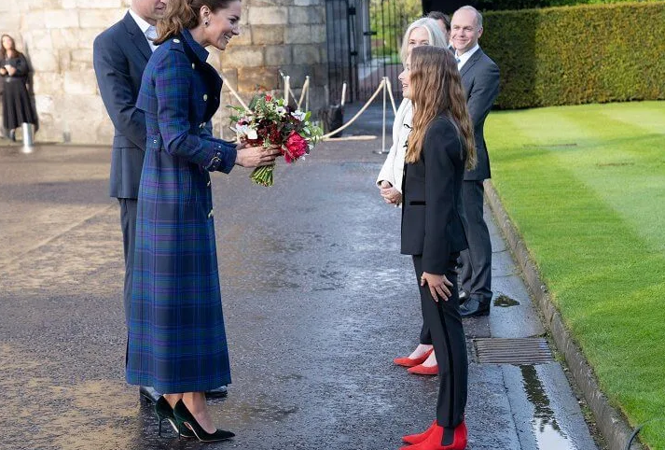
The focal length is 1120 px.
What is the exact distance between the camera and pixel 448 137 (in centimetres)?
483

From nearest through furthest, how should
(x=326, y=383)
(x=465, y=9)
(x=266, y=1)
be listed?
(x=326, y=383), (x=465, y=9), (x=266, y=1)

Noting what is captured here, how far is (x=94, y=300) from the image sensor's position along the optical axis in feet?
26.9

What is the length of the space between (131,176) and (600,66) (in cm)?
2047

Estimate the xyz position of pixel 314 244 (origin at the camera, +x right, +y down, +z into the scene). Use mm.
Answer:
(-163, 176, 10269)

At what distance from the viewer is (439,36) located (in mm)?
6144

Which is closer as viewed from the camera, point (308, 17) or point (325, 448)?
point (325, 448)

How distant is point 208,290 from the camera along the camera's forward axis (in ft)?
16.5

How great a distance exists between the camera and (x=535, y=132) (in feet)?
62.0

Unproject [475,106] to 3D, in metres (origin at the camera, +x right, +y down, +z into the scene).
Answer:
(0.93, -0.77, 7.28)

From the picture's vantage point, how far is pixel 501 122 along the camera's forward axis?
2120 centimetres

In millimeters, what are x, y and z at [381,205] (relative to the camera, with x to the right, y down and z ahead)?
(549, -212, 12378)

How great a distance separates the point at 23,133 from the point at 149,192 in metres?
16.0

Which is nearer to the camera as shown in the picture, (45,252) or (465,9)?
(465,9)

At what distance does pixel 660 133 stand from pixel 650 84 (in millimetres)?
7869

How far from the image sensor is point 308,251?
9903 millimetres

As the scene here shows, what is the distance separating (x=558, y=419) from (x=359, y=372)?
126cm

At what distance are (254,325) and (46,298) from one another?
6.08 feet

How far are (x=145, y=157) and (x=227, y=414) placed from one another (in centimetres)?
140

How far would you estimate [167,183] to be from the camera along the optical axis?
494cm

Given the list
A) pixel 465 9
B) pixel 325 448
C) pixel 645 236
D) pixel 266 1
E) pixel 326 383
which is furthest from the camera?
pixel 266 1

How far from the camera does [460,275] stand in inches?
307

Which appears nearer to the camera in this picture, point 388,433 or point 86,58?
point 388,433
